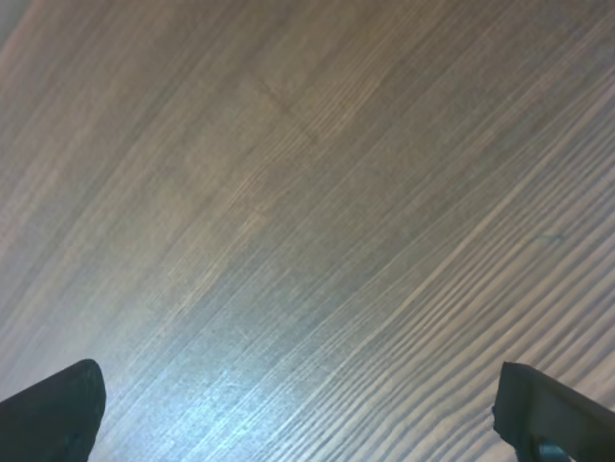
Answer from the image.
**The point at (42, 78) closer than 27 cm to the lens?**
no

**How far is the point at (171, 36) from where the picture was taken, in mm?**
379 mm or so.

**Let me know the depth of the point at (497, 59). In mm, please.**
Its depth is about 281 mm.

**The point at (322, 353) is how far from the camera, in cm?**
Somewhere near 30.7 cm.

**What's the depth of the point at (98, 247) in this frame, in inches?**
Depth: 15.3 in.

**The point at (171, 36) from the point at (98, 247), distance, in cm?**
20.7 cm

